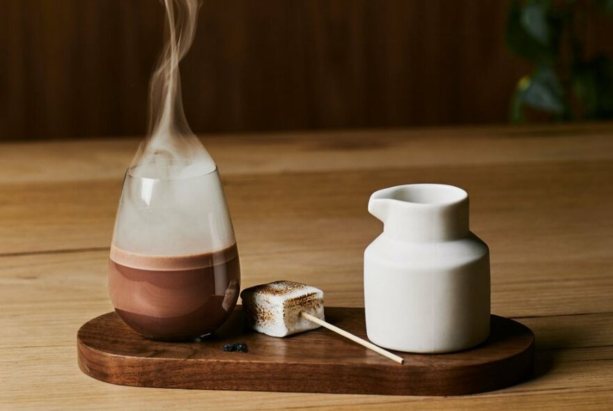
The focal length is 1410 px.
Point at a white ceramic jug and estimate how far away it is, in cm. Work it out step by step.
Position in the image: (425, 272)
Endpoints: (417, 184), (432, 351)
Apparent size = √((432 - 417)² + (351 - 184)²) = 168 px
Actual size ≈ 10.6 cm
Distance from the camera = focal length × actual size / apparent size = 1410 × 10.6 / 168 = 89.0 cm
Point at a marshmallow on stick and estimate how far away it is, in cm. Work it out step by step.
Position in the image: (293, 311)
Endpoints: (240, 293), (403, 360)
Apparent size = √((403 - 240)² + (360 - 293)²) = 176 px
Actual size ≈ 11.7 cm
Distance from the camera = focal length × actual size / apparent size = 1410 × 11.7 / 176 = 93.7 cm
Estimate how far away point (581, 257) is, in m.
1.18
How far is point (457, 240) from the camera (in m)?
0.90
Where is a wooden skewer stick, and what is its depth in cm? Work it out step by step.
Position in the image: (353, 338)
Endpoints: (300, 311), (403, 361)
Apparent size = √((403 - 300)² + (361 - 311)²) = 114 px
Actual size ≈ 7.4 cm
Distance from the camera = focal length × actual size / apparent size = 1410 × 7.4 / 114 = 91.5 cm
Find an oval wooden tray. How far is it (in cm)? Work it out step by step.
Position in the image: (304, 361)
Endpoints: (81, 354), (530, 365)
Apparent size = √((530 - 81)² + (365 - 354)²) = 449 px
Actual size ≈ 28.5 cm
Distance from the camera = focal length × actual size / apparent size = 1410 × 28.5 / 449 = 89.5 cm
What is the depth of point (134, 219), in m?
0.91
